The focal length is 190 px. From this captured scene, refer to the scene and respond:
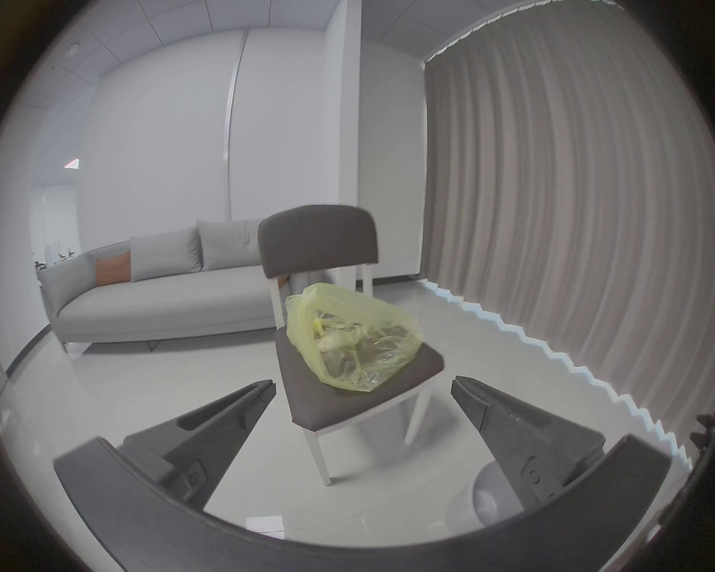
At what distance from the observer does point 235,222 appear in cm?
129.6

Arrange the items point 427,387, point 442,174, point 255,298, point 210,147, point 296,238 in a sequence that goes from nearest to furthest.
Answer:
point 427,387 → point 296,238 → point 255,298 → point 210,147 → point 442,174

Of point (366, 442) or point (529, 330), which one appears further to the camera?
point (529, 330)

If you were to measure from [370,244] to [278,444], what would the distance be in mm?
825

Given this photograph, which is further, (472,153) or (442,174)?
(442,174)

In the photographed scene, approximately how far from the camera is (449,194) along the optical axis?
67.22 inches

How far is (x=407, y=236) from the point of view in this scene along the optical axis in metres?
2.15

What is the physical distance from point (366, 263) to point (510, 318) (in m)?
1.39

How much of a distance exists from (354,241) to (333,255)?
85 millimetres

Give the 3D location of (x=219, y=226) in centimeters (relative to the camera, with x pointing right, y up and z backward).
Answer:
(-105.7, 46.3, -124.7)

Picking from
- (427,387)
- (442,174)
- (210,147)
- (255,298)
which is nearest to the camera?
(427,387)

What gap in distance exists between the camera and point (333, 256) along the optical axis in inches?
23.92

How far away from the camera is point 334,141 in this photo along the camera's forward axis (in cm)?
98.6

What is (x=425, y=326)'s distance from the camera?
139.6 cm

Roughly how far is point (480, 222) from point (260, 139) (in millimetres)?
2049

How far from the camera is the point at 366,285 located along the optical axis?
0.73 metres

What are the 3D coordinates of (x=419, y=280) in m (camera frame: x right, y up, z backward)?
(0.791, 0.087, -2.411)

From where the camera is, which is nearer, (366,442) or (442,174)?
(366,442)

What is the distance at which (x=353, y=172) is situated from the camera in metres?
1.04

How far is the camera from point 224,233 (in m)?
1.25

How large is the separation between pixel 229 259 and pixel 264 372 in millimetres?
910

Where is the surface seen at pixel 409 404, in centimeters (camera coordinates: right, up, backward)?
(23.0, -52.8, -76.9)

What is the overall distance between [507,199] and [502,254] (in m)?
0.44
